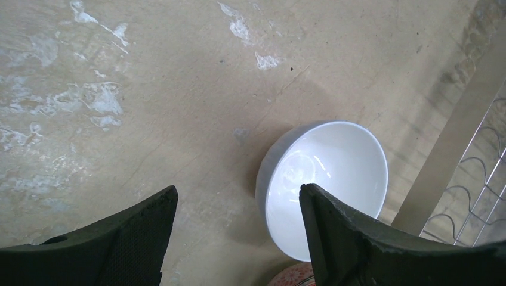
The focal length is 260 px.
The approach-axis offset between the TCP and the top bowl at pixel (327,153) is 8.3 cm.
With the gripper as reference, the top bowl at pixel (327,153) sits to the right.
